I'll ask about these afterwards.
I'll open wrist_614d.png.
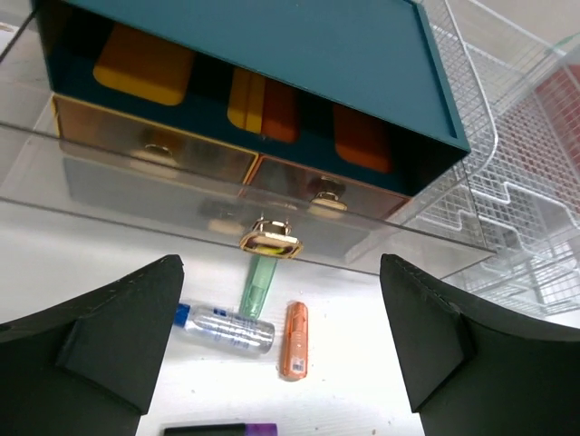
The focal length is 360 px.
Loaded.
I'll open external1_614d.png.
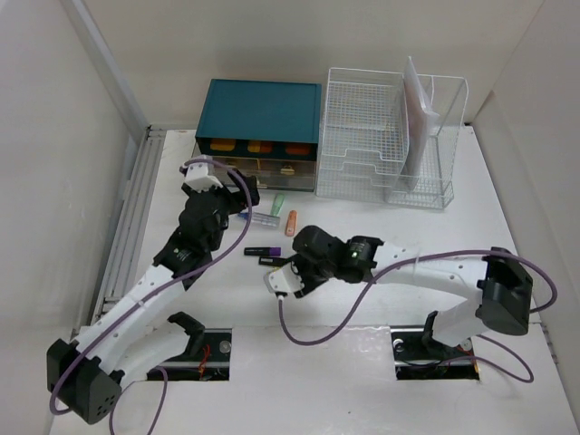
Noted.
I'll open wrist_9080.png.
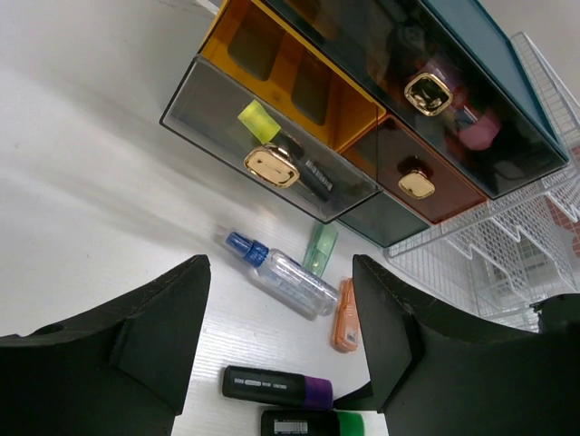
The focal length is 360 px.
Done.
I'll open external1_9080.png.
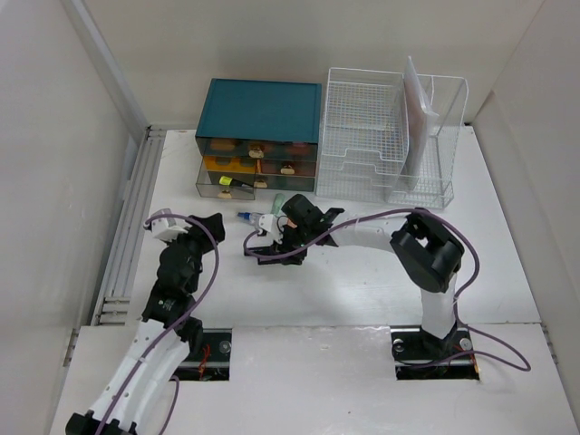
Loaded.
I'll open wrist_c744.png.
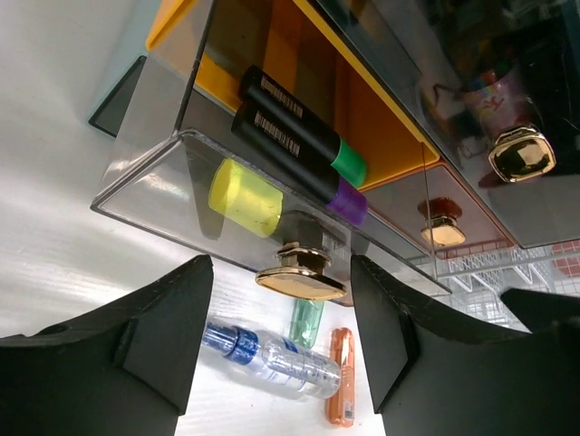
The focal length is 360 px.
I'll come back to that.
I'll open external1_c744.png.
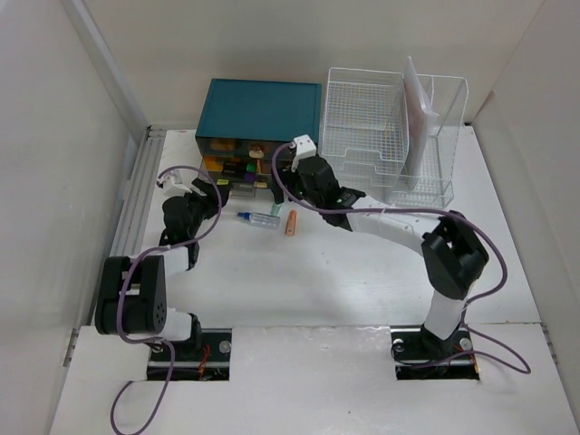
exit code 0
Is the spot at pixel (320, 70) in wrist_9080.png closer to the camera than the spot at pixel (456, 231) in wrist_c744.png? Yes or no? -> no
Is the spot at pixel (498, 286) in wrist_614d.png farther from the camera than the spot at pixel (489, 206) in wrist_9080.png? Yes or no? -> yes
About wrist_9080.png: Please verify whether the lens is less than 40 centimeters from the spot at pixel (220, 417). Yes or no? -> yes
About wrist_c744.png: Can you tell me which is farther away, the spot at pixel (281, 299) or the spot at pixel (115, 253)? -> the spot at pixel (281, 299)
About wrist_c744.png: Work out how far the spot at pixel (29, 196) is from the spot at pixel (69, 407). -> 16.8 centimeters
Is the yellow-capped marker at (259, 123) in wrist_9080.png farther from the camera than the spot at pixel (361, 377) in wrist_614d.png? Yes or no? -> no
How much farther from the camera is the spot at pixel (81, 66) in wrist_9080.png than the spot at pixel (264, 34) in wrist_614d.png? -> 6.0 centimeters
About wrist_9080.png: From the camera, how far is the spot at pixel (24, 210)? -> 24.9 centimeters
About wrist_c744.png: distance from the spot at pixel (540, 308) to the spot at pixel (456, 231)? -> 8.0 centimeters
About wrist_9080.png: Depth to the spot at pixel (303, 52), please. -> 41.1 centimeters
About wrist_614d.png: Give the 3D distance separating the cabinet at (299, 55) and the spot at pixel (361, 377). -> 35.2 centimeters
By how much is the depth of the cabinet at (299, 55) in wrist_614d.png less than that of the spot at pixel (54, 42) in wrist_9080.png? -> 4.8 centimeters
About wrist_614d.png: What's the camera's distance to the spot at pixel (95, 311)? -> 8.7 centimeters
